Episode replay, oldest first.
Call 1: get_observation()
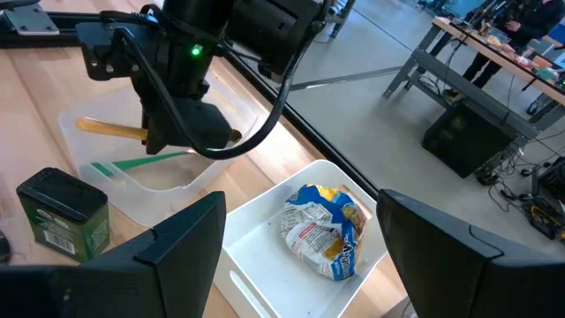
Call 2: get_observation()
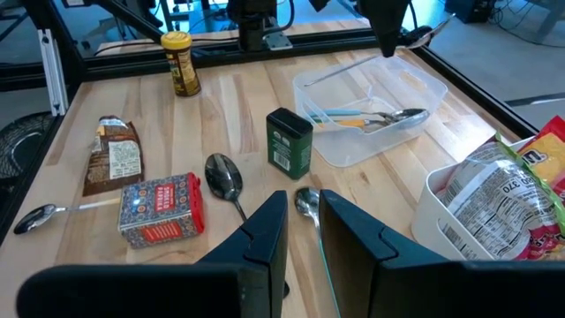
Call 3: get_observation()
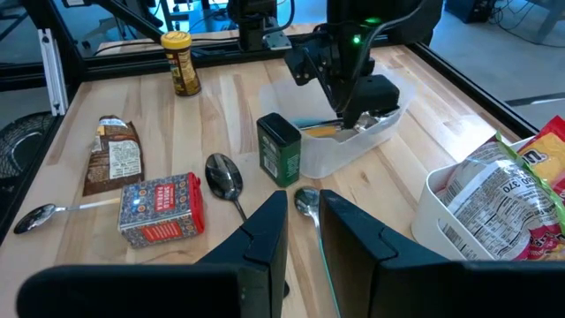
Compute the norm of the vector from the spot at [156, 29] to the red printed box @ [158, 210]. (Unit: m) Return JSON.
{"answer_m": 0.398}
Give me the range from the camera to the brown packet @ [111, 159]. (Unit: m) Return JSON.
{"answer_m": 0.402}
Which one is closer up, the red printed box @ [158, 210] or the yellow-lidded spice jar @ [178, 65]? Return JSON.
{"answer": "red printed box"}
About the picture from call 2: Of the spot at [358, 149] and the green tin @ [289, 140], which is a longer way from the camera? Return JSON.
{"answer": "spot at [358, 149]"}
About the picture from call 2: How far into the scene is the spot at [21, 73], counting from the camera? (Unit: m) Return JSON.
{"answer_m": 0.581}
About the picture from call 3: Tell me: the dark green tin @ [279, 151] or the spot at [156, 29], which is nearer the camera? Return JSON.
{"answer": "dark green tin @ [279, 151]"}
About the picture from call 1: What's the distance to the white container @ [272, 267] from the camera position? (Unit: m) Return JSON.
{"answer_m": 0.337}
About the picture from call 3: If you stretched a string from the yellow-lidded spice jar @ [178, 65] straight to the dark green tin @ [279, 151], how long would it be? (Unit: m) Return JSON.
{"answer_m": 0.278}
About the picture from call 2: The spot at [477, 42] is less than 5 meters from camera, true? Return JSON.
{"answer": true}
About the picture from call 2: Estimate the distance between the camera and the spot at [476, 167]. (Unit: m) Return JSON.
{"answer_m": 0.263}
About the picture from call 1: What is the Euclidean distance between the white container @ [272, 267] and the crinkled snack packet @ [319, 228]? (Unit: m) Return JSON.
{"answer_m": 0.078}
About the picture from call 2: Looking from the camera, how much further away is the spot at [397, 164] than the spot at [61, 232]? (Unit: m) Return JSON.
{"answer_m": 0.077}
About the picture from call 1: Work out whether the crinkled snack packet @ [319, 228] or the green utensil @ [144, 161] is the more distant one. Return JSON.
{"answer": "green utensil"}
